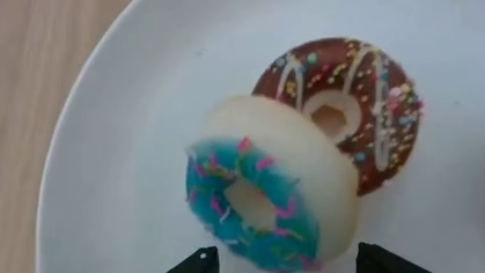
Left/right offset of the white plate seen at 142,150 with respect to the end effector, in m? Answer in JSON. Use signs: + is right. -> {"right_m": -0.044}
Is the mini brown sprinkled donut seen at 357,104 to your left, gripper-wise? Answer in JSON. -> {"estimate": false}
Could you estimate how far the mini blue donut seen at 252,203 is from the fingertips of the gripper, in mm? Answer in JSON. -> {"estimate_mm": 25}
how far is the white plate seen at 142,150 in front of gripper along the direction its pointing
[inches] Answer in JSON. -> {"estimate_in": 0.7}
